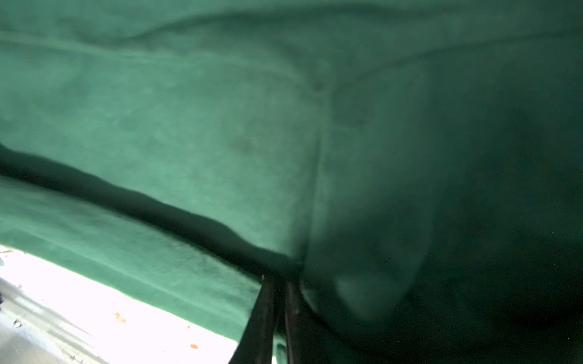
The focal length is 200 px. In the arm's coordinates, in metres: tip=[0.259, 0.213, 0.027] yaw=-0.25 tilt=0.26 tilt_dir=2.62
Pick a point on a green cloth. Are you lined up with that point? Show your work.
Green cloth: pixel (349, 144)
Going straight down, the gripper lands at: (280, 291)
Error right in the image ≈ 0.023 m
Error up in the image ≈ 0.066 m
Image right, in the arm's axes = (cos(yaw), sin(yaw)) = (cos(-0.25), sin(-0.25)) = (0.969, -0.247)
Image up, in the arm's axes = (-sin(yaw), cos(yaw)) = (0.247, 0.969)
Move = error right · image right + error up · image up = 0.023 · (0.969, -0.247) + 0.066 · (0.247, 0.969) = (0.039, 0.058) m
Target = tip + move = (0.259, 0.213) + (0.039, 0.058) = (0.298, 0.271) m
Distance to move = √(0.039² + 0.058²) = 0.070 m
Lined up (within 0.02 m)? 0.070 ≥ 0.02, so no
